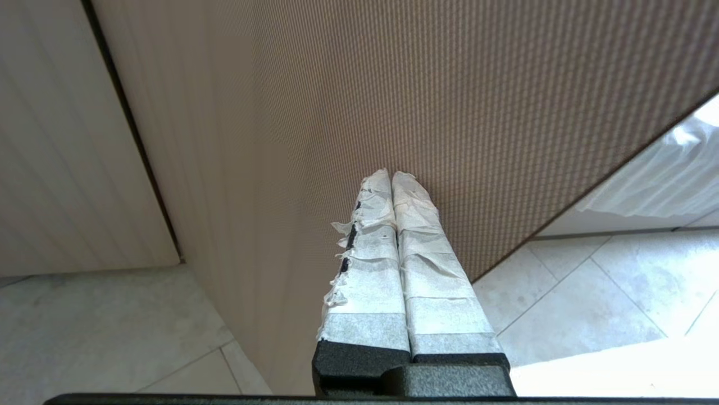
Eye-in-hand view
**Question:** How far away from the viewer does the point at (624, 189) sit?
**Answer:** Around 0.929 m.

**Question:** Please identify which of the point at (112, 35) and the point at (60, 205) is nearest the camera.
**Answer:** That would be the point at (112, 35).

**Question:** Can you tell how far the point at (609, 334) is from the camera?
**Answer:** I'd estimate 1.044 m.

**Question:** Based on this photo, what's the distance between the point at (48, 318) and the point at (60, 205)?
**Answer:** Best guess: 0.344 m.

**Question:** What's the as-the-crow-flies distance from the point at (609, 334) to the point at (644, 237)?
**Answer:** I get 0.473 m.

